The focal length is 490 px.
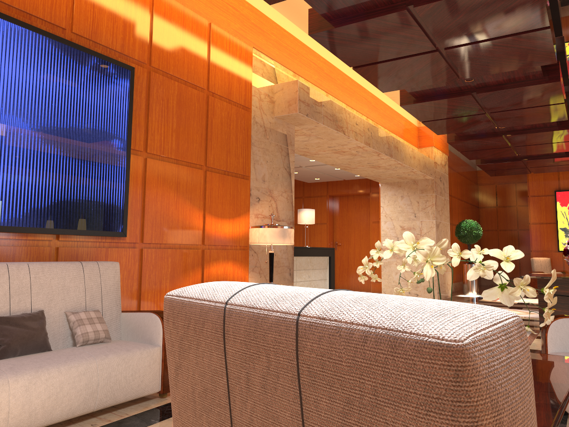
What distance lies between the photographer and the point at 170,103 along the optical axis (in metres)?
4.65

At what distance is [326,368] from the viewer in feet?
1.61

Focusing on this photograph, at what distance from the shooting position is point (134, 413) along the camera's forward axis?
10.2 feet

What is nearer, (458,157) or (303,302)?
(303,302)

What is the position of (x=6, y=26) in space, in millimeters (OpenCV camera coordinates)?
(-1866, -1121, 3310)

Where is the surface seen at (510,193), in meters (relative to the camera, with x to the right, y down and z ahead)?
(7.69, -0.02, 16.72)

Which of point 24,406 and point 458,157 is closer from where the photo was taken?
point 24,406

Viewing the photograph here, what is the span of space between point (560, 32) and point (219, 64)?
4.99m

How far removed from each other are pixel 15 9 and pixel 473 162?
625 inches

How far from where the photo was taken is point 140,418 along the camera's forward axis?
301 cm

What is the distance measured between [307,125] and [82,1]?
3450 mm

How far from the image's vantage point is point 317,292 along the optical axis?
571mm

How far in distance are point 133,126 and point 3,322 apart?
1945 millimetres

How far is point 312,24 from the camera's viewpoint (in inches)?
202

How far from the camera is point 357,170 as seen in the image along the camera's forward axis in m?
10.3

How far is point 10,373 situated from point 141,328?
1041mm

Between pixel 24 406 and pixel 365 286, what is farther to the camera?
pixel 365 286

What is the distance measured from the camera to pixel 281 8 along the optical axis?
253 inches

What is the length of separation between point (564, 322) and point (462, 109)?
4.98 metres

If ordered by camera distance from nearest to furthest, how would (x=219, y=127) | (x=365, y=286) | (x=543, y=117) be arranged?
1. (x=219, y=127)
2. (x=543, y=117)
3. (x=365, y=286)

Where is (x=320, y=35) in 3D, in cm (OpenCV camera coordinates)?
(38, -166, 517)

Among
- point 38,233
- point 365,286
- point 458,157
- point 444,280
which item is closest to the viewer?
point 38,233

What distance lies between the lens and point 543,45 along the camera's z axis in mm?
5347
